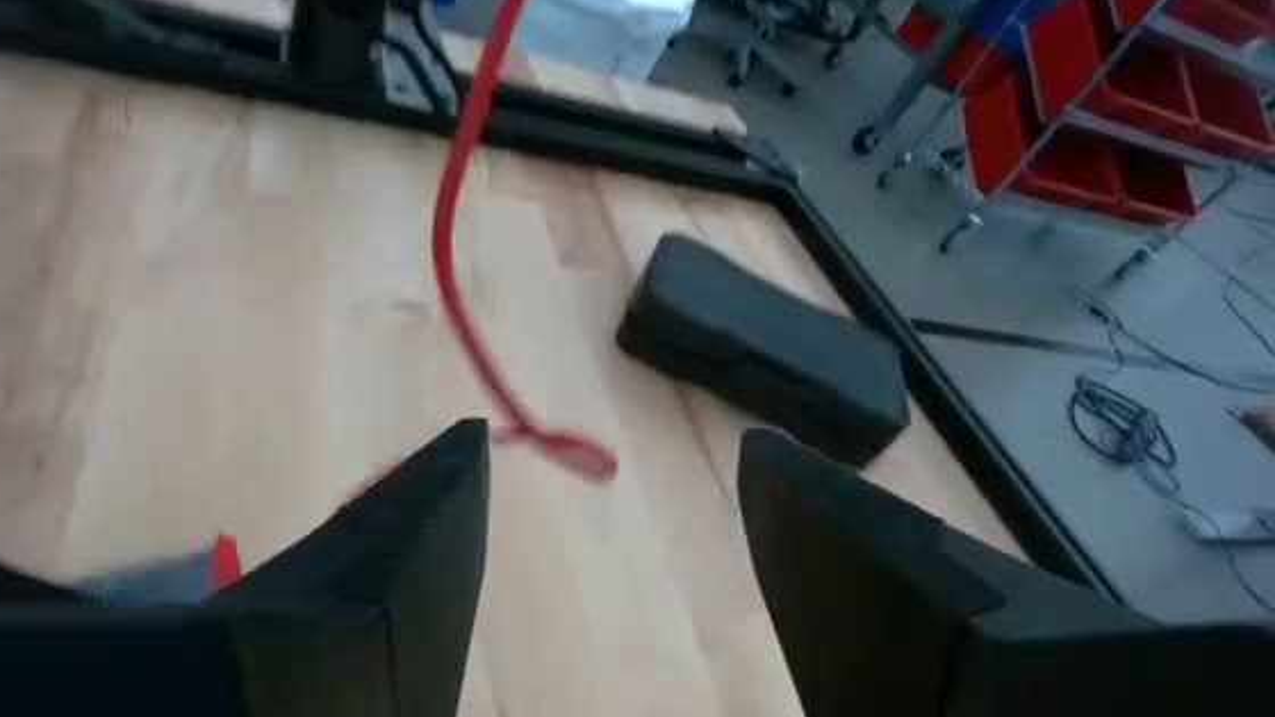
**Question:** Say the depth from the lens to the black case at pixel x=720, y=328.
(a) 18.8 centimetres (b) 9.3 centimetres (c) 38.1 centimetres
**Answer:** c

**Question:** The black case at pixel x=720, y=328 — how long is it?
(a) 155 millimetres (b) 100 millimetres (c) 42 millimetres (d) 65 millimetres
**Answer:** a

